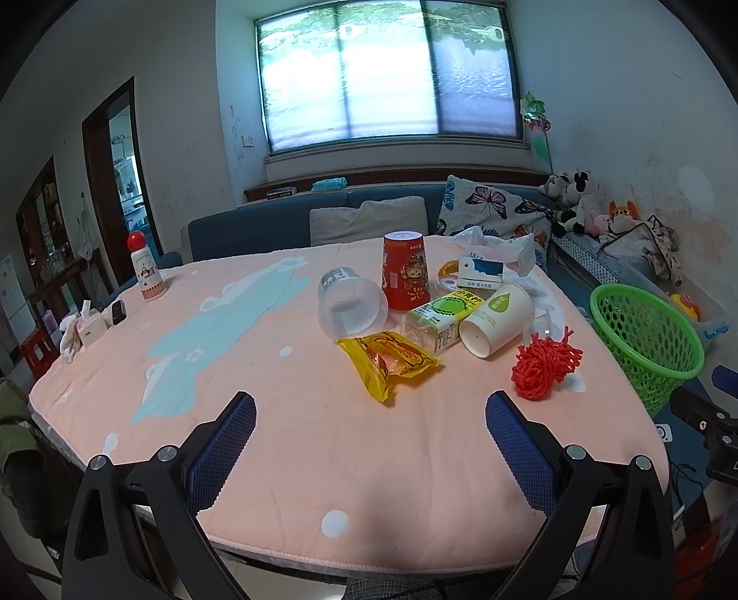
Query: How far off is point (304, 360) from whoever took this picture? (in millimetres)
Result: 364 mm
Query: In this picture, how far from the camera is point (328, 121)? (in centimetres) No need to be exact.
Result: 182 cm
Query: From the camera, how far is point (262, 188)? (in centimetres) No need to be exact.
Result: 163 cm
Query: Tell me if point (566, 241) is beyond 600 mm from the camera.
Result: yep
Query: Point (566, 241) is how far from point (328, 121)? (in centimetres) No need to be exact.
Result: 185 cm
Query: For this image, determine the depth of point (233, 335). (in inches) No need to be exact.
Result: 17 in
